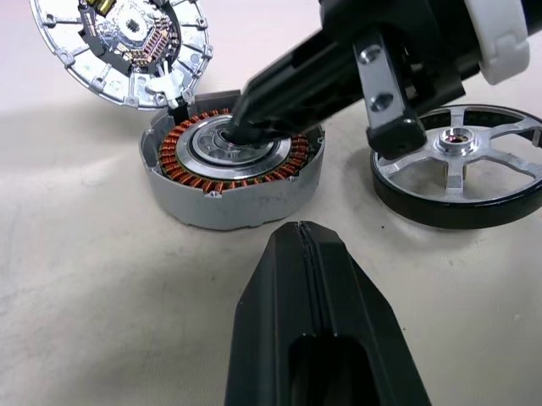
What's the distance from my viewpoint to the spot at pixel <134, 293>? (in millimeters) 134 millimeters from the camera.
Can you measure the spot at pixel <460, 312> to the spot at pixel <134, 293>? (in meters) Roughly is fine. The distance is about 0.13 meters.
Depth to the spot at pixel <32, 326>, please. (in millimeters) Looks like 124 millimeters.
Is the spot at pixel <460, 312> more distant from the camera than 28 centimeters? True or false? false
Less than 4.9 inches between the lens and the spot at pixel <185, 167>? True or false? false
